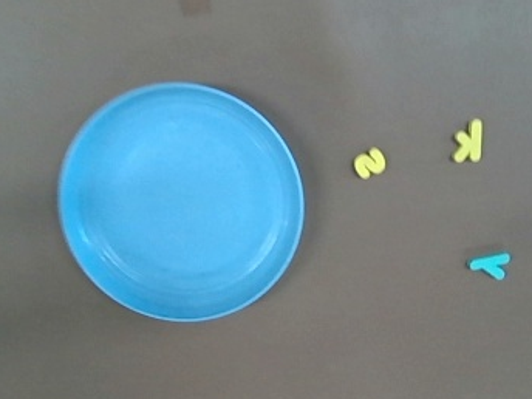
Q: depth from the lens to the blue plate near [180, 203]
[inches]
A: 19.8 inches.
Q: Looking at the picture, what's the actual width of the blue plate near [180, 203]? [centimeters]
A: 20.0 centimeters.
